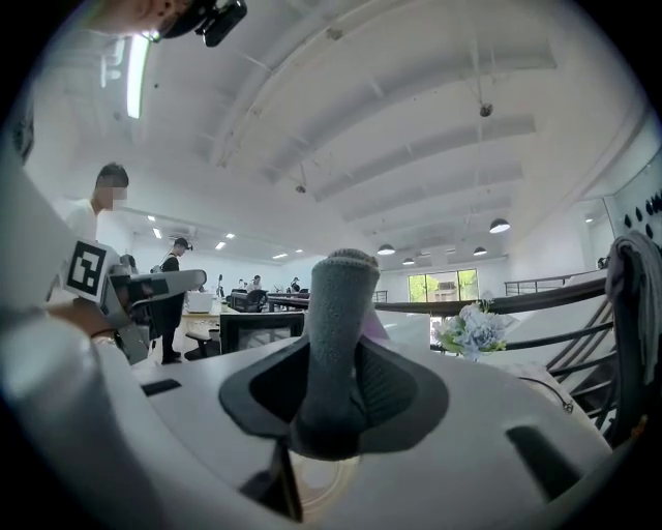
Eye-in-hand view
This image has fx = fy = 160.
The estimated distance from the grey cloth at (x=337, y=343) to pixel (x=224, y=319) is 62 centimeters.
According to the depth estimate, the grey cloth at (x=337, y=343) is 8 centimeters from the camera.
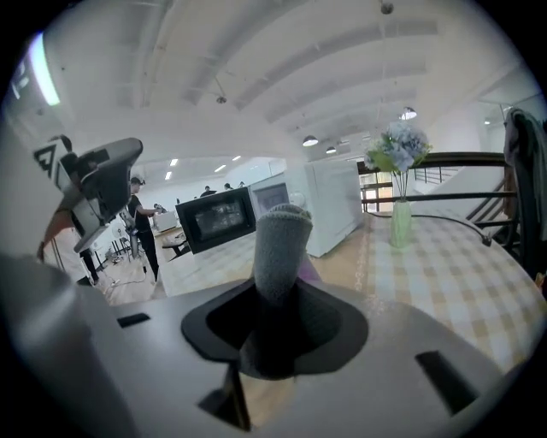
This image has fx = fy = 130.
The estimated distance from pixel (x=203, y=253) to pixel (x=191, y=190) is 643 centimeters.
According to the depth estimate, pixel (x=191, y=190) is 560 centimeters from the camera.
